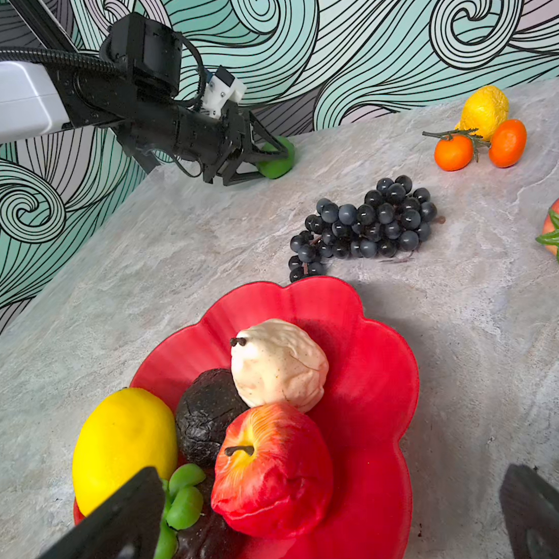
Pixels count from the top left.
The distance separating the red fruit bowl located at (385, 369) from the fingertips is 147 mm.
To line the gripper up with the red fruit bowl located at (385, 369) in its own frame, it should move 39 mm to the right and 63 mm down.
